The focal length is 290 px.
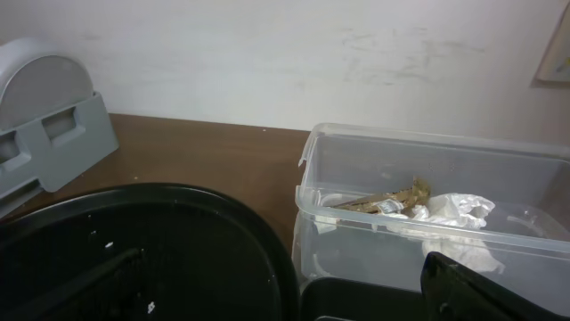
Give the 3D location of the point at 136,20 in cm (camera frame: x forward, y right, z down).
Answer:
(58.7, -29.9, -28.6)

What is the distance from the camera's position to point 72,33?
62.3 centimetres

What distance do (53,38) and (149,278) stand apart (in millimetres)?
642

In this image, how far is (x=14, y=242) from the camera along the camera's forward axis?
326 millimetres

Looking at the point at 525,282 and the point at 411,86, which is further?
the point at 411,86

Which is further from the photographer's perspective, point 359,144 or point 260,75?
point 260,75

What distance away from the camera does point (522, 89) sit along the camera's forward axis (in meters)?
0.523

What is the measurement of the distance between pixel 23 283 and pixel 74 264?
0.042 m

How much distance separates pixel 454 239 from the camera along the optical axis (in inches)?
8.41

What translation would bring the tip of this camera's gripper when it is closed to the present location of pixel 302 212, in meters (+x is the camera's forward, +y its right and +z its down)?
(0.139, 0.016, 0.008)

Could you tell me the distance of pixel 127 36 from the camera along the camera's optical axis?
60.5 centimetres

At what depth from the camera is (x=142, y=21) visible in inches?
23.08

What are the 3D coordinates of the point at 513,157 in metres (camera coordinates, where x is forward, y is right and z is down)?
(0.355, 0.287, -0.003)

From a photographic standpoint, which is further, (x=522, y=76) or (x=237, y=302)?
(x=522, y=76)

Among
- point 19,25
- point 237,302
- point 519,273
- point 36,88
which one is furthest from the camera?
point 19,25

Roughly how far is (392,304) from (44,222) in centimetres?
39.9

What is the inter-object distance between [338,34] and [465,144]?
304 millimetres

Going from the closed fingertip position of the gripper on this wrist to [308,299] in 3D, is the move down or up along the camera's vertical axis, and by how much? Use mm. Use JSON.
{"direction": "down", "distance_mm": 82}

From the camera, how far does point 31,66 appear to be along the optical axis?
0.364 metres

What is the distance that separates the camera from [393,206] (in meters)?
0.339

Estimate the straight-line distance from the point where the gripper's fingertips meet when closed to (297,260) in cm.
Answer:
22.0

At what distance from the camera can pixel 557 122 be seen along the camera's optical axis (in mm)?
537

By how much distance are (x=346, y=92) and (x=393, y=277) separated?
15.51 inches

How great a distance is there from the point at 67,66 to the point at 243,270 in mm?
388

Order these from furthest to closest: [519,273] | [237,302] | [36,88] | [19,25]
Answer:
1. [19,25]
2. [36,88]
3. [519,273]
4. [237,302]

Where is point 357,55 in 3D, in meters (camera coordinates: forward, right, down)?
(0.548, 0.143, -0.198)

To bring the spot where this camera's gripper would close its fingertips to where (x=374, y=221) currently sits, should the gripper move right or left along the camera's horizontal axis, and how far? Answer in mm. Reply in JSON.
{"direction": "right", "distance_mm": 71}
